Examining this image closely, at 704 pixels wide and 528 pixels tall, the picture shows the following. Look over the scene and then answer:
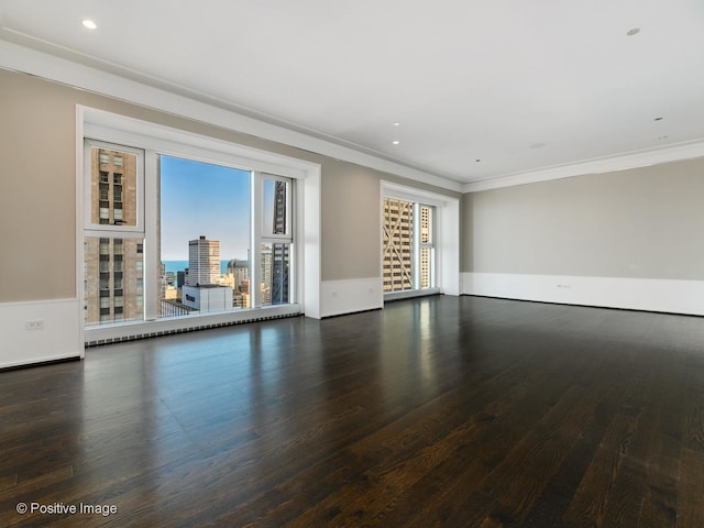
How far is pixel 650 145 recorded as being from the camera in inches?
245

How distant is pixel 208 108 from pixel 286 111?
3.50ft

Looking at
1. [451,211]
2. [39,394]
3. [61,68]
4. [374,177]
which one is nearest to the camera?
[39,394]

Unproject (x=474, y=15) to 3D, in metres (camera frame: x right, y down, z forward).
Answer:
(1.06, -2.14, 2.83)

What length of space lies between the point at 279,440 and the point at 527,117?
5.36 metres

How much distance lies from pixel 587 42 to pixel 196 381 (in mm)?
4920

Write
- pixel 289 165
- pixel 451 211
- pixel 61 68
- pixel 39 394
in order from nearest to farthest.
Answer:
pixel 39 394
pixel 61 68
pixel 289 165
pixel 451 211

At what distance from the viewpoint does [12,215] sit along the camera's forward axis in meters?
3.32

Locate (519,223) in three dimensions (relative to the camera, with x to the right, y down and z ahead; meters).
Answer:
(4.32, -1.03, 8.45)

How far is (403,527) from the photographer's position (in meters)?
1.36

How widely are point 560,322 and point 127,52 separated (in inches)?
279

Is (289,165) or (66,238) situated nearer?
(66,238)

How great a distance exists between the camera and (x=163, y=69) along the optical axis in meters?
3.71

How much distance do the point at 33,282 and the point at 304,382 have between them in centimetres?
306

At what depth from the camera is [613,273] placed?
7.07 meters

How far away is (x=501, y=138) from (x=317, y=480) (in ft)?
19.8

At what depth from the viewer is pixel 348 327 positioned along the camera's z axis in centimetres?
533

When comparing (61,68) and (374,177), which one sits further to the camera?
(374,177)

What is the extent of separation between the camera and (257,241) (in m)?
5.76

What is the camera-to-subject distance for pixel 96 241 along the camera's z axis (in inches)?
169

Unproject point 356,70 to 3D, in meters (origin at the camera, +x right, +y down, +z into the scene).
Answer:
(0.06, -2.19, 3.72)

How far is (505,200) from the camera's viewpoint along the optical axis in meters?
8.72

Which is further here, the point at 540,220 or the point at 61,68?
the point at 540,220
